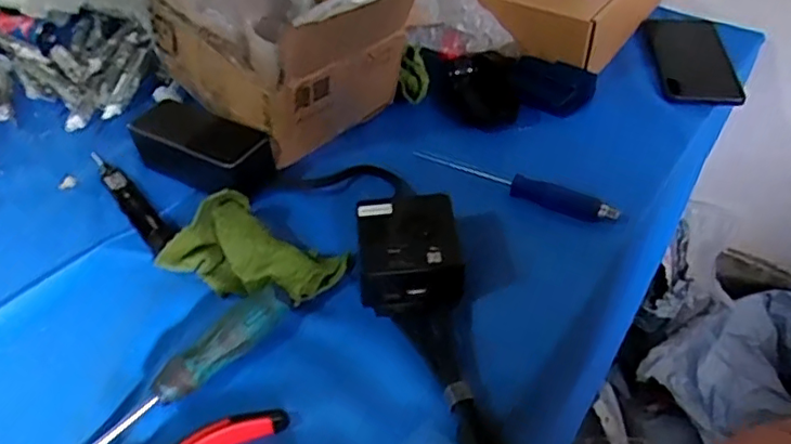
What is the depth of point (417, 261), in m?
0.445
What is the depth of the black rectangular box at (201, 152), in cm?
56.7
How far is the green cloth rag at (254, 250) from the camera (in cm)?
48.8
